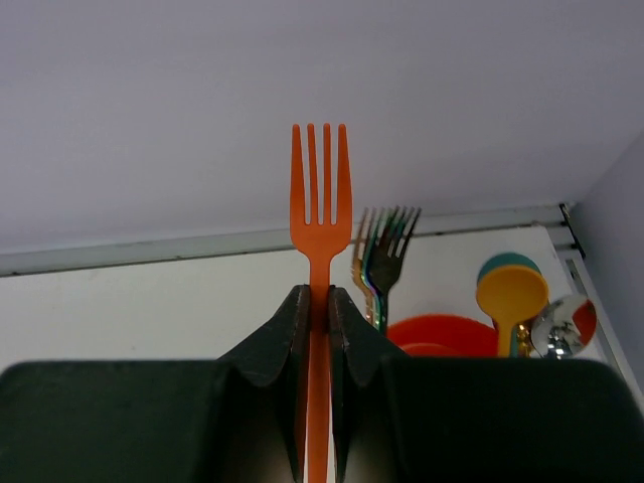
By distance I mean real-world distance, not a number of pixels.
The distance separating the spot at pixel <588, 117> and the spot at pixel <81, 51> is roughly 40 centimetres.
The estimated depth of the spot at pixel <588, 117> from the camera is 34 centimetres.
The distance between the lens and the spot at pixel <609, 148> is 38 centimetres.
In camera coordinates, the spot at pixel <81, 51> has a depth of 25 centimetres.
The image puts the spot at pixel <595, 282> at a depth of 42 centimetres.
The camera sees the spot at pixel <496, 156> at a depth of 37 centimetres.
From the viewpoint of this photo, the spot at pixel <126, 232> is 43 centimetres away.
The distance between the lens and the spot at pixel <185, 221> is 42 centimetres.
